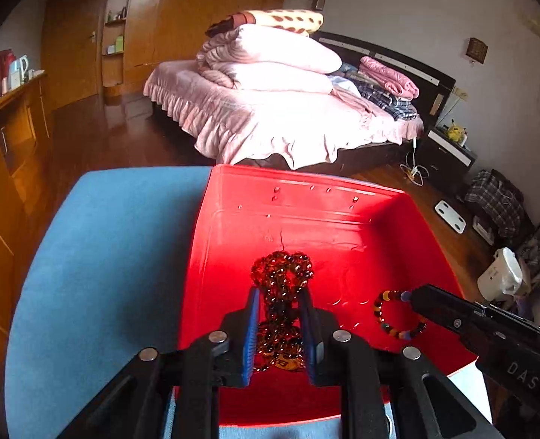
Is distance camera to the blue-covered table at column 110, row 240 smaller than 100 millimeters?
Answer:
no
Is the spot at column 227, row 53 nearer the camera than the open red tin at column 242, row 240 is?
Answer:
no
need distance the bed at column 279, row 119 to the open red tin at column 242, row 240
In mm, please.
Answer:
~698 millimeters
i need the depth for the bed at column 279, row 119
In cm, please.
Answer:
~82.3 centimeters
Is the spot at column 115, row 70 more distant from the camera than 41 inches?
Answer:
yes
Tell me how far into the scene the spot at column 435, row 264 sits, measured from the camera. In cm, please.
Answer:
~20.5 centimeters
